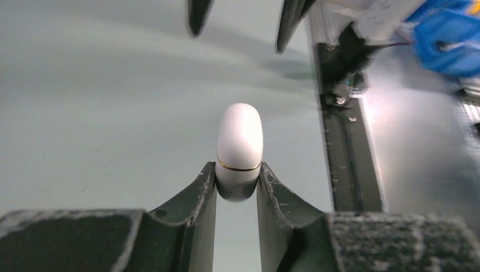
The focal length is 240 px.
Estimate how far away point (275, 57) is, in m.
0.62
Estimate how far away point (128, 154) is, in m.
0.42
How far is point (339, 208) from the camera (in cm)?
50.3
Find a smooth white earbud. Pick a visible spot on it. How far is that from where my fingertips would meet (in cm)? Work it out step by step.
Where the fingertips would meet: pixel (239, 167), depth ≈ 14.9 cm
Smooth white earbud: pixel (240, 133), depth ≈ 12.2 cm
Forward = object depth − fingertip depth = 12.2 − 14.9 = -2.7 cm
Right of the fingertips ≈ 0.1 cm
Down from the fingertips ≈ -2.0 cm
Total distance = √(forward² + right² + down²) = √((-2.7)² + 0.1² + (-2.0)²) = 3.4 cm
